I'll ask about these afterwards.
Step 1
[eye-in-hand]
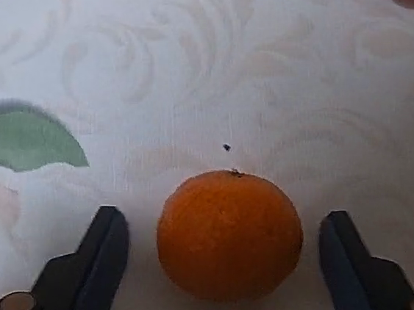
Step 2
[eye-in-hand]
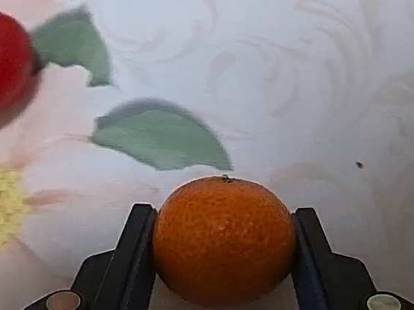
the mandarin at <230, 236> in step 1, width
3.5 cm.
